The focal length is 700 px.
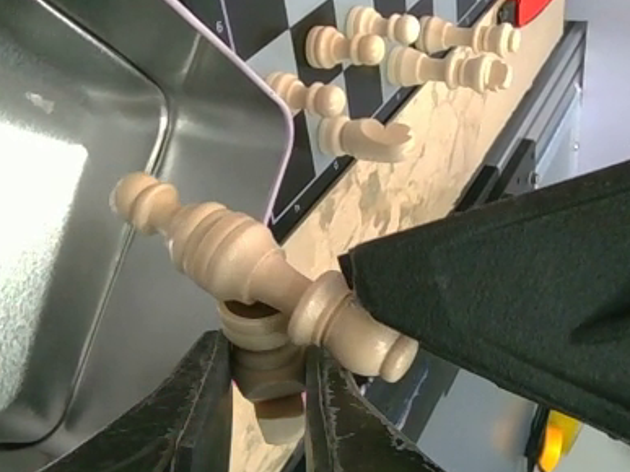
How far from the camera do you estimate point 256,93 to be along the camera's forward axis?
188mm

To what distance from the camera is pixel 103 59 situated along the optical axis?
0.20 meters

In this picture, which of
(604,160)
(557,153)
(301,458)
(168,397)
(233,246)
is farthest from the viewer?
(604,160)

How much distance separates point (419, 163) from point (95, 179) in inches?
10.23

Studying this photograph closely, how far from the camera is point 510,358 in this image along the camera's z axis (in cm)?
11.0

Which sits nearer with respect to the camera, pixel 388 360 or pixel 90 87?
pixel 388 360

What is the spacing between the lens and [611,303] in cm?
10.8

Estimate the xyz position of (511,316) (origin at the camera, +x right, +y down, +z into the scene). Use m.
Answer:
(0.031, 0.012, 0.110)

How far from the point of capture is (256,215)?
0.667ft

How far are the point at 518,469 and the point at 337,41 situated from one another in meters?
0.81

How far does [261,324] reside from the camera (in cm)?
12.9

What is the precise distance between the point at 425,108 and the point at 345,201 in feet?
0.34

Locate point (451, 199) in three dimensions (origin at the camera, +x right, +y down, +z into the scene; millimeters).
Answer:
(96, -26, 496)

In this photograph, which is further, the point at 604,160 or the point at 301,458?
the point at 604,160

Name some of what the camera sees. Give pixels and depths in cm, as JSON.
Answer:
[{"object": "shiny metal tin", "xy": [227, 140], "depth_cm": 21.3}]

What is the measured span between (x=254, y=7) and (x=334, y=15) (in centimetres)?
5.3

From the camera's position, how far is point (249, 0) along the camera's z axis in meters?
0.23

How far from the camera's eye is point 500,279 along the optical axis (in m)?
0.11
